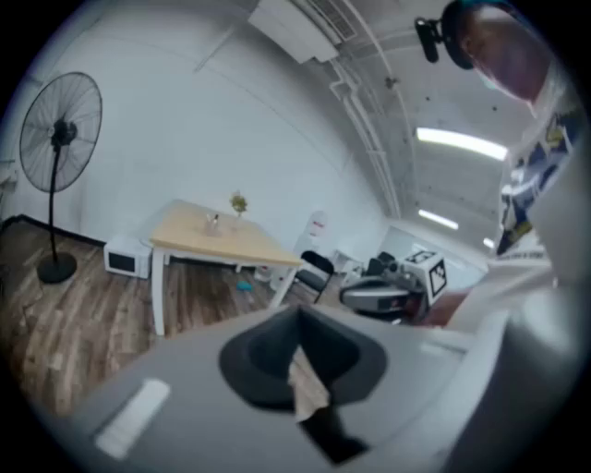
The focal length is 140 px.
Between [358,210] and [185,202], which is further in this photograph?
[358,210]

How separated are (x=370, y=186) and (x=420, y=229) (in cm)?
285.6

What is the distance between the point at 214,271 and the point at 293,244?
1312mm

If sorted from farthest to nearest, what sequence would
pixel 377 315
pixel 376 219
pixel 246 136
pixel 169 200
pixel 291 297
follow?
pixel 376 219 > pixel 291 297 > pixel 246 136 > pixel 169 200 > pixel 377 315

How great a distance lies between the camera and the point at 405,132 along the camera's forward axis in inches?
83.27

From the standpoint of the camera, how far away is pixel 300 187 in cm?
204.5

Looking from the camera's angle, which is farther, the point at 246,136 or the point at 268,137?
the point at 268,137

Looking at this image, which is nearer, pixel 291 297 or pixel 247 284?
pixel 247 284

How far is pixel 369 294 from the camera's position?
0.583 feet

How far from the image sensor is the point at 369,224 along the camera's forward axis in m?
4.116

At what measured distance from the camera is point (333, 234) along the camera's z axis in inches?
120.47

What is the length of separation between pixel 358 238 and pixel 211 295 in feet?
12.851

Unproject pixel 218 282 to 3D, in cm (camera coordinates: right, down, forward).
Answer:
(-92.3, 54.6, 147.7)

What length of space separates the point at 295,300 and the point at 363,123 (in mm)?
2967

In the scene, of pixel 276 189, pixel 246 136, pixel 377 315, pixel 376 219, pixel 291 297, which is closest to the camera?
pixel 377 315

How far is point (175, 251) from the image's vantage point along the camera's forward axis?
0.520 m

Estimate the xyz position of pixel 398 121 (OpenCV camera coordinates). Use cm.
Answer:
(205.5, -231.7, 194.8)

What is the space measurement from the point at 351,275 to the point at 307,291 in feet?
7.175

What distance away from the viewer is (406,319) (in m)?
0.167

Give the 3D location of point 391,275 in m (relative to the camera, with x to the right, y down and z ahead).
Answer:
(0.175, 0.073, 0.221)

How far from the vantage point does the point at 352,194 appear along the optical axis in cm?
295.5

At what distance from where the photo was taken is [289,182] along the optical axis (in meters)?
1.893

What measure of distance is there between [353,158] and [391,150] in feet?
3.896
